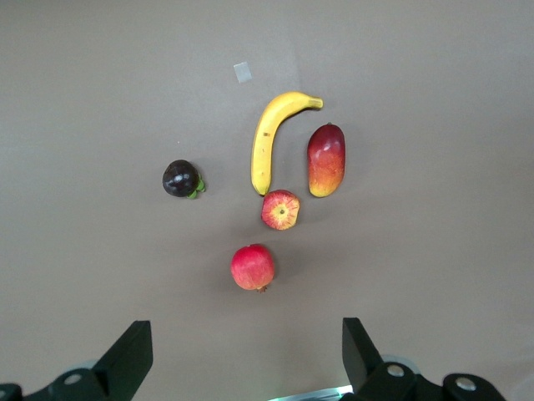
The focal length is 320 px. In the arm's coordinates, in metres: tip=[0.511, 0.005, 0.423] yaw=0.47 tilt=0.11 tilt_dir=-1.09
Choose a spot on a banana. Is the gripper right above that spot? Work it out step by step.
Banana: at (271, 138)
Going straight down, the gripper lands at: (263, 194)
Offset right in the image ≈ 0.016 m
Offset up in the image ≈ 0.096 m
Image right, in the arm's axes = (cos(yaw), sin(yaw)) = (cos(0.47), sin(0.47)) = (0.892, 0.453)
Image up, in the arm's axes = (-sin(yaw), cos(yaw)) = (-0.453, 0.892)
Move = offset right · image right + offset up · image up = 0.016 · (0.892, 0.453) + 0.096 · (-0.453, 0.892) = (-0.029, 0.093) m
Goal = tip + move = (0.511, 0.005) + (-0.029, 0.093) = (0.482, 0.098) m
Length of the move = √((-0.029)² + 0.093²) = 0.097 m
Lined up (within 0.02 m)? 0.097 ≥ 0.02, so no
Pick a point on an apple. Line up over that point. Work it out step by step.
Apple: at (281, 210)
Going straight down, the gripper lands at: (263, 194)
Offset right in the image ≈ 0.030 m
Offset up in the image ≈ -0.020 m
Image right, in the arm's axes = (cos(yaw), sin(yaw)) = (cos(0.47), sin(0.47)) = (0.892, 0.453)
Image up, in the arm's axes = (-sin(yaw), cos(yaw)) = (-0.453, 0.892)
Move = offset right · image right + offset up · image up = 0.030 · (0.892, 0.453) + (-0.020) · (-0.453, 0.892) = (0.036, -0.004) m
Goal = tip + move = (0.511, 0.005) + (0.036, -0.004) = (0.547, 0.001) m
Length of the move = √(0.036² + (-0.004)²) = 0.036 m
Lined up to begin with (within 0.02 m)? 0.036 ≥ 0.02, so no
